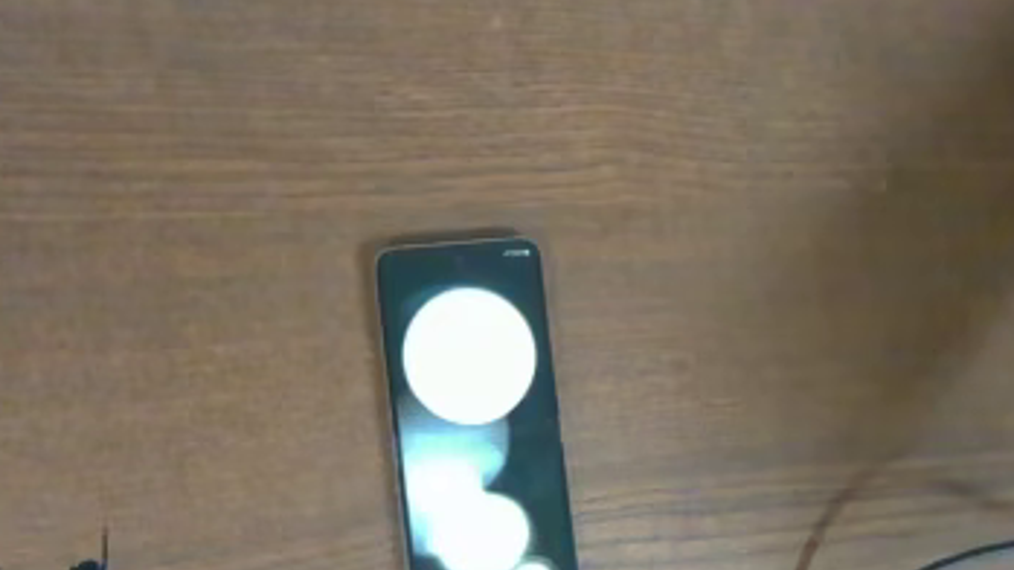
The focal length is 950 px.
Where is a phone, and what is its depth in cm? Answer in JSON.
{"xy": [492, 565], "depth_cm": 39.0}
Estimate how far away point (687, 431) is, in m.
0.43
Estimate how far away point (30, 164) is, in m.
0.36
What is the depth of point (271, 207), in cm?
38.5
